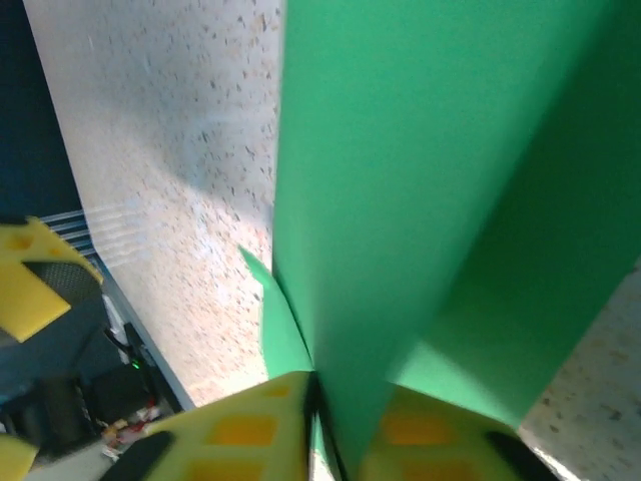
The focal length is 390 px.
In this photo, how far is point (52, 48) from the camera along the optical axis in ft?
1.406

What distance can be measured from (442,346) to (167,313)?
29.6 cm

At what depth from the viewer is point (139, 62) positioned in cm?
21.4

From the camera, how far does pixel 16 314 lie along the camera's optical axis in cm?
16.1

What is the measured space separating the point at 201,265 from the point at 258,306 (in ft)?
0.214

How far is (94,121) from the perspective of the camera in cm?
35.8

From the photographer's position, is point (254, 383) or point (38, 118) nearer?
point (254, 383)

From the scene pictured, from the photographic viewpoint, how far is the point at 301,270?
0.135 metres

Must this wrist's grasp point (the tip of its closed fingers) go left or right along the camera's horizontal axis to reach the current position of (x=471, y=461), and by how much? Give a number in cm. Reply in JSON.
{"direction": "right", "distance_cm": 2.0}

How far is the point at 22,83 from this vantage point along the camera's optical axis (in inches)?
22.70

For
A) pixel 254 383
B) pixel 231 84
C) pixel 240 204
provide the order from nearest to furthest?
pixel 231 84 → pixel 240 204 → pixel 254 383

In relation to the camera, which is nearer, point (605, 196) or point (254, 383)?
point (605, 196)

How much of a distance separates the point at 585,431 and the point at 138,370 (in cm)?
49.6

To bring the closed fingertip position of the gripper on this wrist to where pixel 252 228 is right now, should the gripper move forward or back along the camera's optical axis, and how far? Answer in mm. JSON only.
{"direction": "forward", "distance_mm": 68}

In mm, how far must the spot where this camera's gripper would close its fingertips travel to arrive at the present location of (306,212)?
54

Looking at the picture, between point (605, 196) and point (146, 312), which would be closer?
point (605, 196)

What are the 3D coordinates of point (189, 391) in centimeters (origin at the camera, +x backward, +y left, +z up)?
(-36.2, 12.3, -13.6)

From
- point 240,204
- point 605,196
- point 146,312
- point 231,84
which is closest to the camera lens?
point 605,196

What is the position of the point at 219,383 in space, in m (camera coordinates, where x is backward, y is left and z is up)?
(-0.269, 0.070, -0.096)

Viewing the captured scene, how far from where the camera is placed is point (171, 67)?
181 mm

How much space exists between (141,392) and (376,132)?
475 mm

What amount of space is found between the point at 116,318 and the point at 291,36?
0.704 meters

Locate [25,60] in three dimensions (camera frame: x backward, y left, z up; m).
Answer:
(-0.571, 0.436, 0.270)

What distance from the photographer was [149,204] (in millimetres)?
281

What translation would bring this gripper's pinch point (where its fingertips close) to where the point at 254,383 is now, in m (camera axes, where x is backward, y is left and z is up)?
(-0.118, 0.038, -0.040)

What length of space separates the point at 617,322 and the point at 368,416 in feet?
0.145

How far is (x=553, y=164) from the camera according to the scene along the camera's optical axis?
0.213 ft
